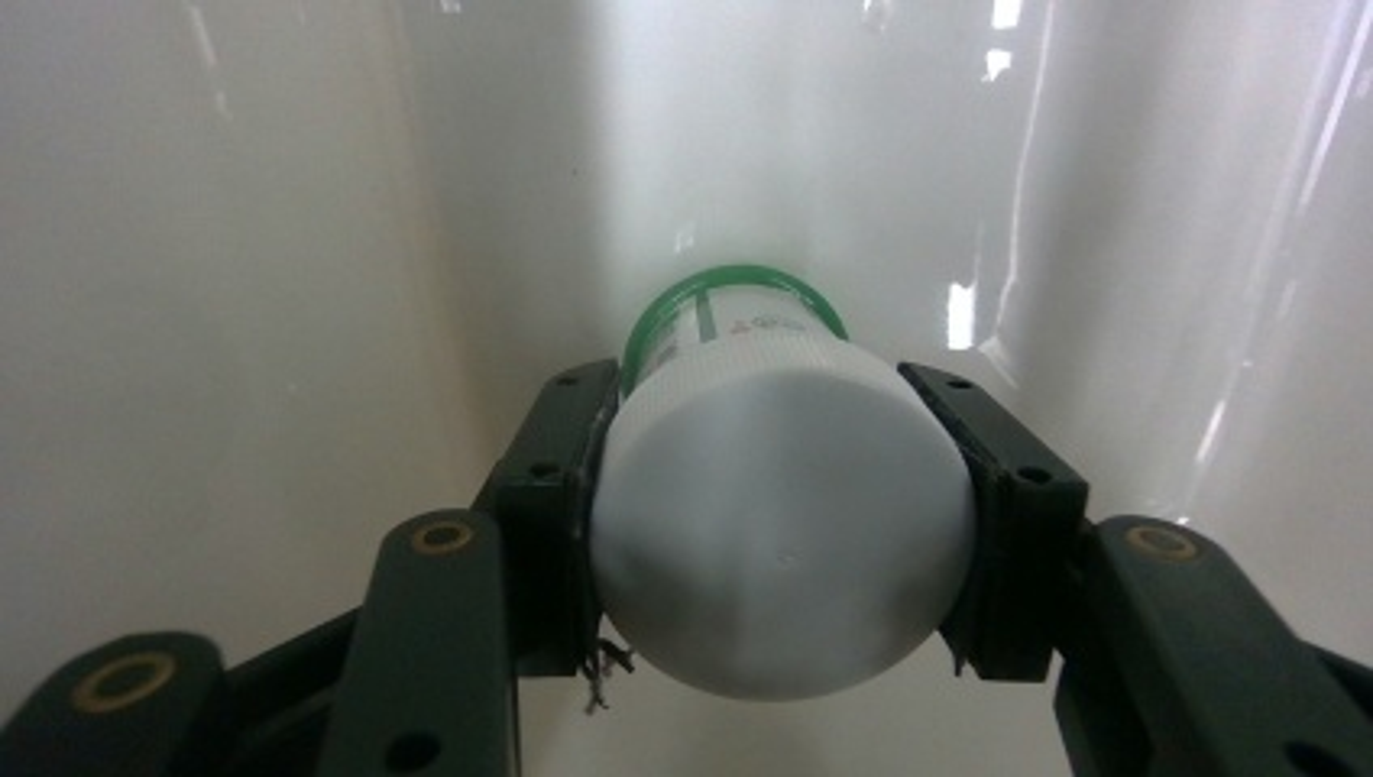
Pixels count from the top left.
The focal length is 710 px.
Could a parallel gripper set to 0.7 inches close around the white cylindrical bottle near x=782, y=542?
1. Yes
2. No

2

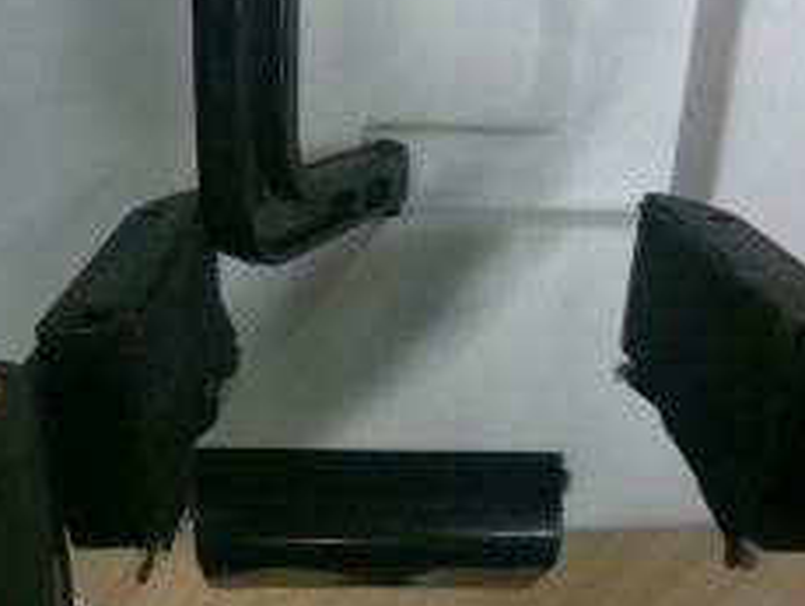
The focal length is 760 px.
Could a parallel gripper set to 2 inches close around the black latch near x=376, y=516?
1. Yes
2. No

1

